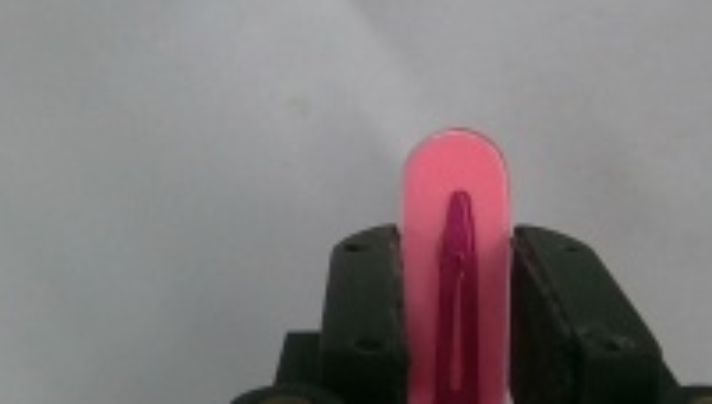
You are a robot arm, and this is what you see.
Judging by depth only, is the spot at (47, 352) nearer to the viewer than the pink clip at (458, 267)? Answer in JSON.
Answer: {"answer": false}
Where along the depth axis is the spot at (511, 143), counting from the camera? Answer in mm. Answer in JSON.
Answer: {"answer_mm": 140}
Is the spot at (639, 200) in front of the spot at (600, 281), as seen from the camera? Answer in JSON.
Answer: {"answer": false}
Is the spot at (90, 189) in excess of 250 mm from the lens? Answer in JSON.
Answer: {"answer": false}
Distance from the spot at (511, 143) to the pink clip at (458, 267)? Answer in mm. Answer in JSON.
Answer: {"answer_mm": 57}
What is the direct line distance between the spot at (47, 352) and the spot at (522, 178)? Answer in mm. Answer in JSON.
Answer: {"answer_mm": 96}
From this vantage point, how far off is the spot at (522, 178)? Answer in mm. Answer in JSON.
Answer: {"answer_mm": 139}
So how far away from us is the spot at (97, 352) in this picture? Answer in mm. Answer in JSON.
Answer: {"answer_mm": 148}
